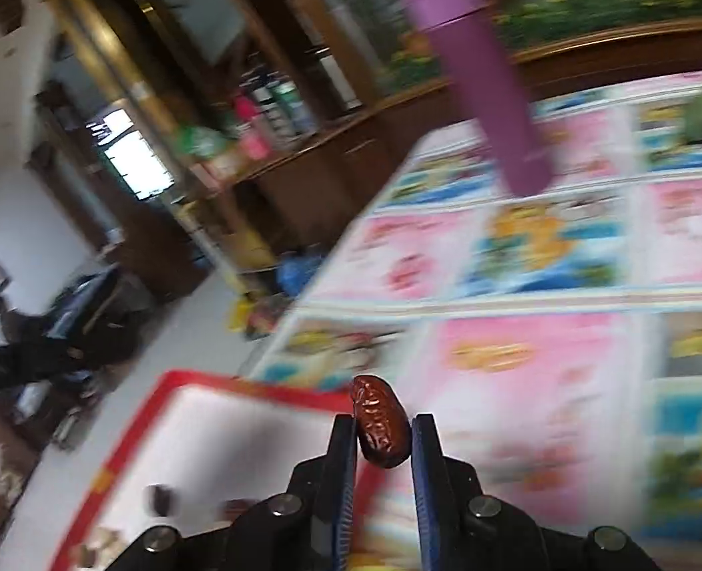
The Euclidean distance from the wrinkled dark red date seen at (x=379, y=429) to the point at (x=624, y=265) measures 21 centimeters.
When the wrinkled dark red date seen at (x=379, y=429) and the point at (x=624, y=265) are compared by distance to the camera, the closer is the wrinkled dark red date seen at (x=379, y=429).
The estimated depth of the point at (x=191, y=394) from the camera is 36 centimeters.
From the lens, the point at (x=209, y=184) is about 193 centimeters away.
Seen from the camera, the point at (x=187, y=186) lies at a depth of 213 centimeters.
Given the point at (x=97, y=549) and the point at (x=127, y=379), the farther one from the lens is the point at (x=127, y=379).
In camera coordinates, the point at (x=156, y=268) has a depth of 358 centimeters.
